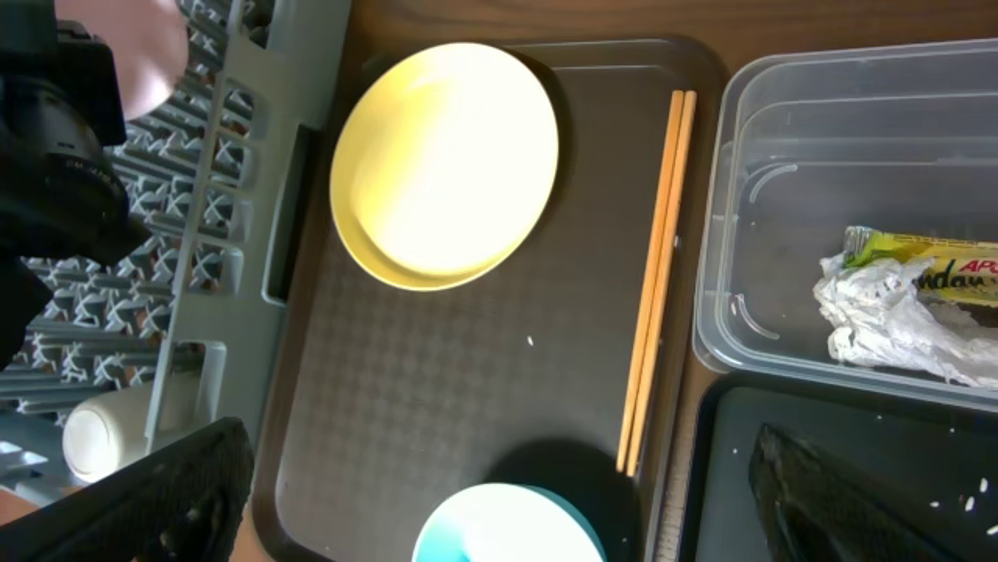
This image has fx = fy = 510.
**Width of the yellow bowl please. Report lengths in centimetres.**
18.4 cm

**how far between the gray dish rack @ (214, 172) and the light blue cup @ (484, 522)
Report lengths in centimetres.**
29.7 cm

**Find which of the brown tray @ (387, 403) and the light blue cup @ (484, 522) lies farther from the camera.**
the brown tray

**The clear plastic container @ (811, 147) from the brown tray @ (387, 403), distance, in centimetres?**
32.2 cm

